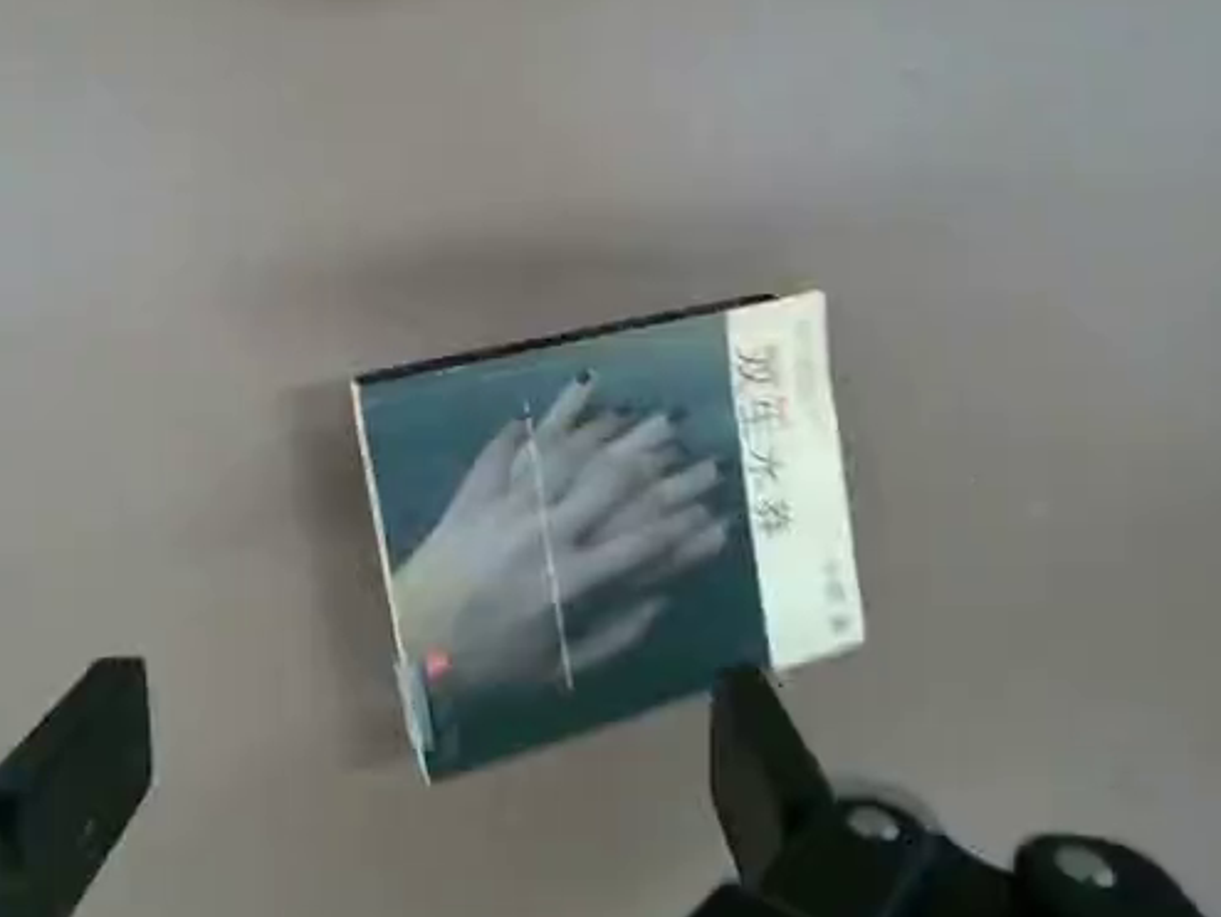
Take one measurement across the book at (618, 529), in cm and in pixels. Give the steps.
Actual span ≈ 16.4 cm
Edge pixels: (579, 333), (654, 706)
Span in the image = √((654 − 579)² + (706 − 333)²) = 380 px
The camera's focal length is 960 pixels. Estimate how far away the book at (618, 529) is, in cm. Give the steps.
Depth = focal length × actual span / span in the image = 960 × 16.4 / 380 = 41.4 cm
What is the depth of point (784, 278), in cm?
42.8
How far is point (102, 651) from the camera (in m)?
0.372
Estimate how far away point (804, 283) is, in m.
0.431
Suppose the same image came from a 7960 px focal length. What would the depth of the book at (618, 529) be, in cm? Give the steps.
Depth = focal length × actual span / span in the image = 7960 × 16.4 / 380 = 343.5 cm
